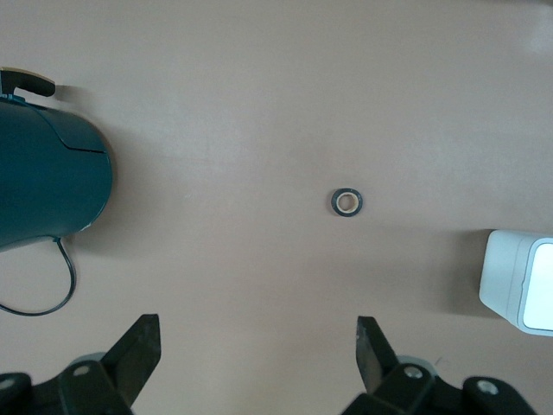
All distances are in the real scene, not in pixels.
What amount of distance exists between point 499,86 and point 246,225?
512 mm

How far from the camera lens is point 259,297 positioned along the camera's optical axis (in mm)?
635

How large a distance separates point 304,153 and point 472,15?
1.217 feet

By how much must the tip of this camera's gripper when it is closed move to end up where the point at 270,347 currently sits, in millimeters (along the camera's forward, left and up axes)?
(480, 7, -200)

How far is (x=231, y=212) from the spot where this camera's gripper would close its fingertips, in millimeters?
466

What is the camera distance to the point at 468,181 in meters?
0.601

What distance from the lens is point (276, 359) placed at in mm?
646

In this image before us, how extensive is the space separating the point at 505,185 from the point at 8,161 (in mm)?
758

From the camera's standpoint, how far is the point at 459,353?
63.3cm

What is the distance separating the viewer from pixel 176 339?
0.648 metres

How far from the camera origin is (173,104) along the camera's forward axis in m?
0.603

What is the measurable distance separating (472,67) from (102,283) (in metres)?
0.786

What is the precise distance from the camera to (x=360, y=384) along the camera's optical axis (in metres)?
0.646

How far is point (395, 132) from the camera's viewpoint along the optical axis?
0.596 m

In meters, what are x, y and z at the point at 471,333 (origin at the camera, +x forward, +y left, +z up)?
(0.628, -0.364, -0.231)

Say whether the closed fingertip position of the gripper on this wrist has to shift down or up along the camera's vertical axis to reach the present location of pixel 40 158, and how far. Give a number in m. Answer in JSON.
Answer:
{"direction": "up", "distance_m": 0.132}

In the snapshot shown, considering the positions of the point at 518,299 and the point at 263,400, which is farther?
the point at 263,400

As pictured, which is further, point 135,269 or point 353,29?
point 135,269

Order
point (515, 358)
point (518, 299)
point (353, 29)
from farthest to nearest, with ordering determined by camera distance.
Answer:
1. point (515, 358)
2. point (353, 29)
3. point (518, 299)

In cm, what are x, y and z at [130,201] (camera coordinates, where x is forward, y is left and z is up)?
(62.3, 27.9, 1.7)

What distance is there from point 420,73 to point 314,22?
20.5 centimetres

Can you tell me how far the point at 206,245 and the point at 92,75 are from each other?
1.212ft

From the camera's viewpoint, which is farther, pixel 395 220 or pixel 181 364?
pixel 181 364

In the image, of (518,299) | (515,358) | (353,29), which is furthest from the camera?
(515,358)

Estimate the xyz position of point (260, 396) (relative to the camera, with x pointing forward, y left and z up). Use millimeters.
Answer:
(656, 37, -365)

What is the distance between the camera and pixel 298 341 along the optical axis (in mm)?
641

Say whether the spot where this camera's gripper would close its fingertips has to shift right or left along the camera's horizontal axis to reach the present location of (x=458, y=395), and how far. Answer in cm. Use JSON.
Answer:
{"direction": "right", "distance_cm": 6.5}
